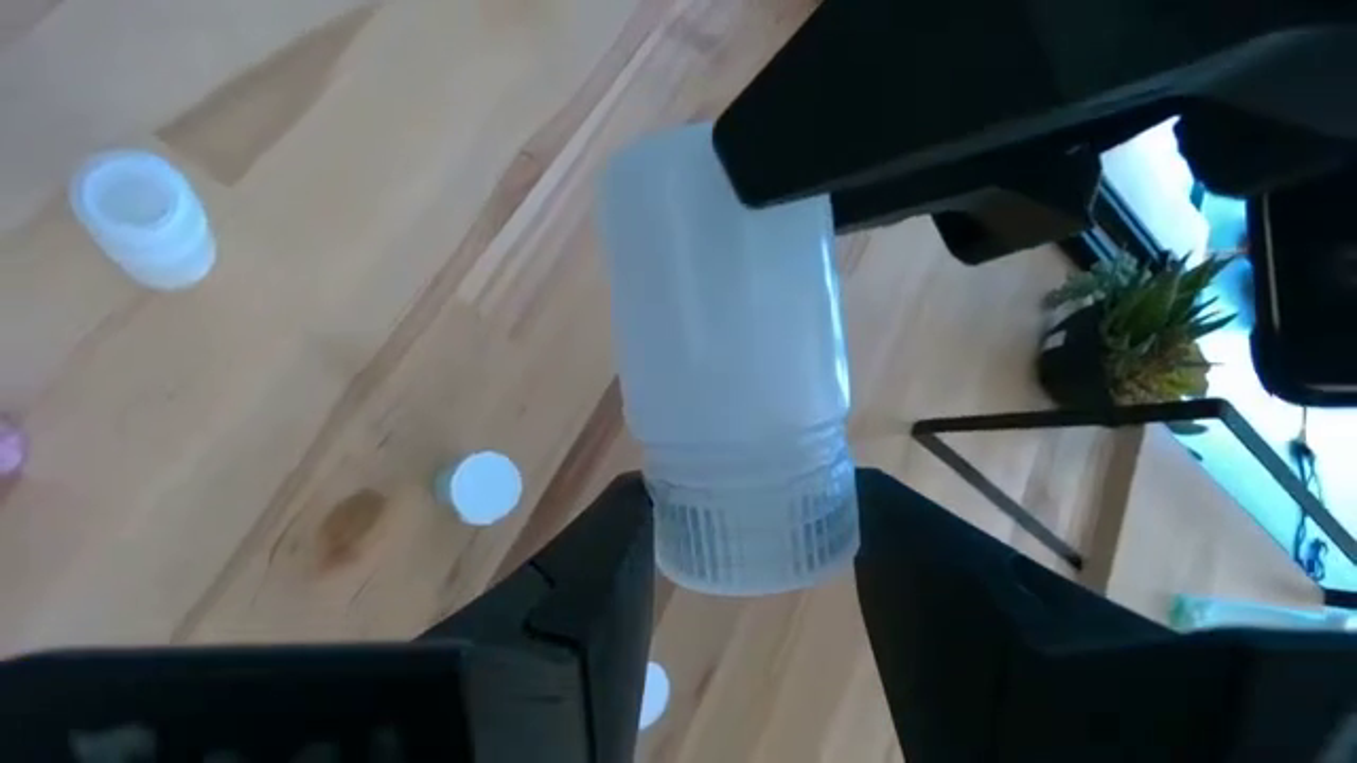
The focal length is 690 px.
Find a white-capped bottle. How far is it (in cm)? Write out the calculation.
Location: (728, 327)
Opposite edges: (703, 126), (762, 593)
Size in the image = sqrt((762 - 703)**2 + (593 - 126)**2) = 471 px
Actual size ~ 6.3 cm
Depth = focal length * actual size / size in the image = 690 * 6.3 / 471 = 9.2 cm
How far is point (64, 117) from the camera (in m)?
0.257
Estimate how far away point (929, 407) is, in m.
0.469
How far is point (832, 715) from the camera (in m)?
0.400
